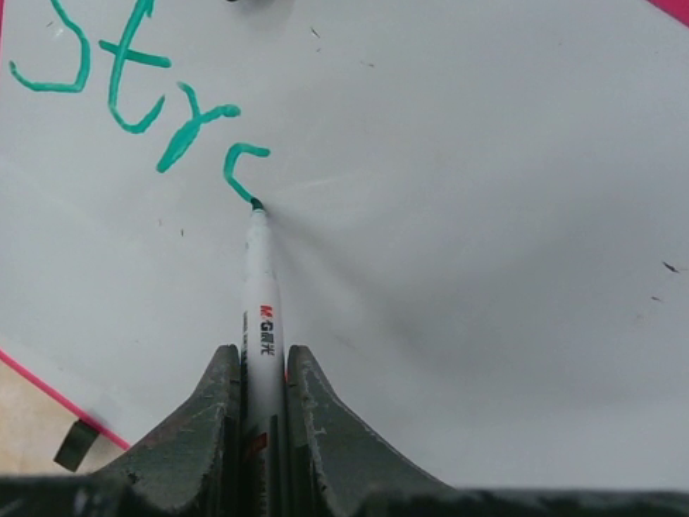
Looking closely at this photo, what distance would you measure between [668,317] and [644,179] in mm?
38

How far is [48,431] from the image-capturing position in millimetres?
311

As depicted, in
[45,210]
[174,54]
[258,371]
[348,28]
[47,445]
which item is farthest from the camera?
[47,445]

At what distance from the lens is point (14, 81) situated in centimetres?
19.2

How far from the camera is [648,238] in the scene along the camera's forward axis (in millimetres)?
148

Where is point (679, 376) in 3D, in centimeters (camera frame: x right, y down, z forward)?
(8.5, 3.0, 16.3)

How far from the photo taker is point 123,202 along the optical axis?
0.671 feet

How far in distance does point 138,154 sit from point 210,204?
2.9cm

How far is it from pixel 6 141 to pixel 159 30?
8.5 cm

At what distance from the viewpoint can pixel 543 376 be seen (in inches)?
7.01

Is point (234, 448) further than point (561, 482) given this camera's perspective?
No

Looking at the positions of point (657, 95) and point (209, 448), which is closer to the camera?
point (209, 448)

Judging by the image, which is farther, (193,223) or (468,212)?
(193,223)

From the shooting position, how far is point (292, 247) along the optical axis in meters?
0.188

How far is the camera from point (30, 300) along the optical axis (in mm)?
256

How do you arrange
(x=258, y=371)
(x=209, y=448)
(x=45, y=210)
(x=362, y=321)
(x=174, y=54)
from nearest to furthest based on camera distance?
(x=209, y=448) < (x=258, y=371) < (x=174, y=54) < (x=362, y=321) < (x=45, y=210)

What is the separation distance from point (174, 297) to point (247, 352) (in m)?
0.101

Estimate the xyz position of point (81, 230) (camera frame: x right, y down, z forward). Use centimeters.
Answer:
(-9.9, -1.1, 22.0)

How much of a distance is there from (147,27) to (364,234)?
0.274 feet

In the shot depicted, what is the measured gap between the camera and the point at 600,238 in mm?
152

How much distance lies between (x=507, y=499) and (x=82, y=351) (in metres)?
0.263

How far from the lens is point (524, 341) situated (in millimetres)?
174

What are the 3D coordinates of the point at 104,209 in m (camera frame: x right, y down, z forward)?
(-0.085, -0.018, 0.209)
